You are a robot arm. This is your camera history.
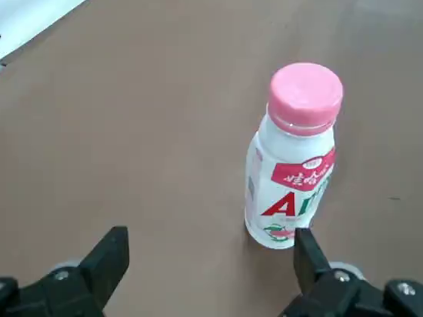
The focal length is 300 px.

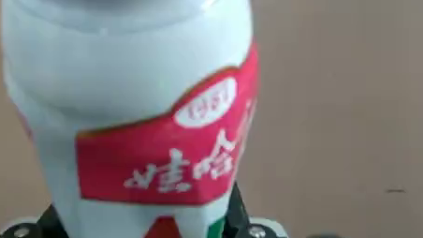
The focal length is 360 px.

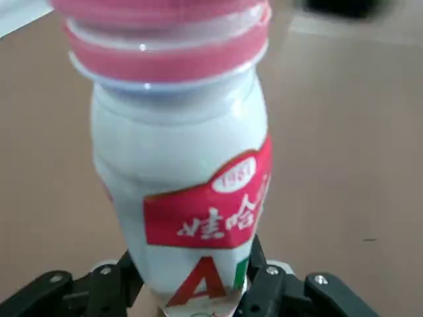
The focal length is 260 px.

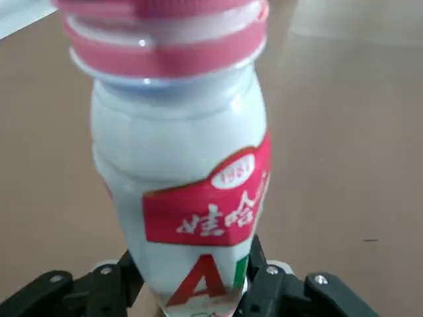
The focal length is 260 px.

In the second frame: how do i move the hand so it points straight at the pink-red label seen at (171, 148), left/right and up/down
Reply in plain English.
I'd say 1.0 cm right and 5.0 cm up.
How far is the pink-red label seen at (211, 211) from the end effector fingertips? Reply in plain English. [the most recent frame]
Looks like 9.8 cm.
